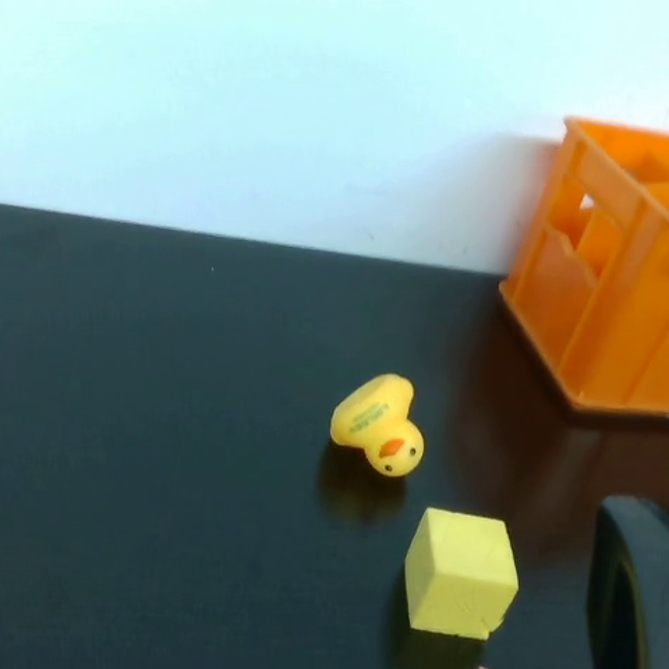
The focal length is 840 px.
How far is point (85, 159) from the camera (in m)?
0.57
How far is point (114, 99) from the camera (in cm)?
55.3
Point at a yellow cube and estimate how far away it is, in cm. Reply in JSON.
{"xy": [459, 560], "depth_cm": 35.4}
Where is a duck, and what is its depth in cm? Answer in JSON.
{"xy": [370, 421], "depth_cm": 42.4}
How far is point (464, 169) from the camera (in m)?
0.62
